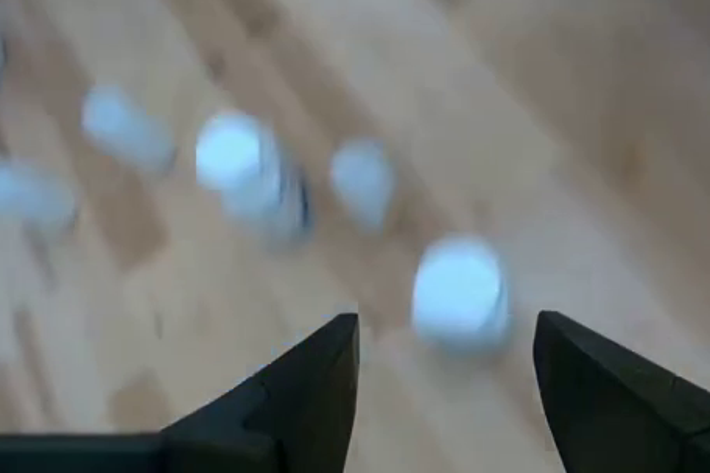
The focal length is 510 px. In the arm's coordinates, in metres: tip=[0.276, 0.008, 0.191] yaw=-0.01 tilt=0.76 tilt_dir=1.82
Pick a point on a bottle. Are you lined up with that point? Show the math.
Bottle: at (245, 167)
Where the gripper would land, going straight down: (505, 402)
Error right in the image ≈ -0.125 m
Error up in the image ≈ 0.119 m
Image right, in the arm's axes = (cos(yaw), sin(yaw)) = (cos(-0.01), sin(-0.01)) = (1.000, -0.010)
Image up, in the arm's axes = (-sin(yaw), cos(yaw)) = (0.010, 1.000)
Move = error right × image right + error up × image up = -0.125 × (1.000, -0.010) + 0.119 × (0.010, 1.000) = (-0.124, 0.120) m
New position = tip + move = (0.276, 0.008) + (-0.124, 0.120) = (0.152, 0.128) m
Length of the move = √((-0.124)² + 0.120²) = 0.173 m
Lined up (within 0.02 m)? 0.173 ≥ 0.02, so no
